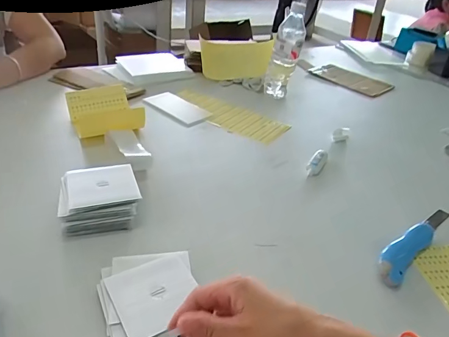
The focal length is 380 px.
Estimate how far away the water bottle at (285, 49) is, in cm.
92.2
